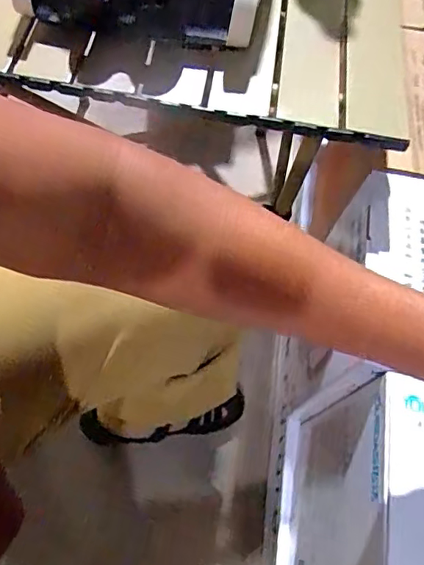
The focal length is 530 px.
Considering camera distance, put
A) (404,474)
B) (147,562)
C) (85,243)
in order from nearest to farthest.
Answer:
(85,243) < (404,474) < (147,562)

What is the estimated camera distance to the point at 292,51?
49.6cm

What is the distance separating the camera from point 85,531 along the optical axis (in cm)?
75.5

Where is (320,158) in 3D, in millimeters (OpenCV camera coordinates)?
(162, -192, 814)

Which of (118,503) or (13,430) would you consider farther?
(118,503)

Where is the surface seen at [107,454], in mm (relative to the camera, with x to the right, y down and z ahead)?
(-154, 246, 786)

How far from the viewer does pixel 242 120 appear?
0.458 m

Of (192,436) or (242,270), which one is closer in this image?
(242,270)

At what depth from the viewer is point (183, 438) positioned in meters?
0.801

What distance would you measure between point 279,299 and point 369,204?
28.1 cm

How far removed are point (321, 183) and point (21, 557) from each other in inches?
27.05

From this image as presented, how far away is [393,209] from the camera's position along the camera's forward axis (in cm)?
52.7

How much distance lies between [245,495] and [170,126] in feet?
1.980

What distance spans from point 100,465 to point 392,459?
0.477 meters

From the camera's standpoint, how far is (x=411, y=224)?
0.518m

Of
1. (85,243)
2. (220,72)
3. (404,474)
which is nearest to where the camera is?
(85,243)

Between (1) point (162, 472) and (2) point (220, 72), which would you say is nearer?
(2) point (220, 72)

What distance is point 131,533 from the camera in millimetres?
764

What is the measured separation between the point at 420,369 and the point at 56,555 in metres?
0.623

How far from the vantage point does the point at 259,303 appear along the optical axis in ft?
1.007

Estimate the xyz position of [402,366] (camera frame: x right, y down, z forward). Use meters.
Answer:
(0.104, 0.045, 0.319)

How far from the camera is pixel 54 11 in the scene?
462 mm

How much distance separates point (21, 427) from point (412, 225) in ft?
1.292
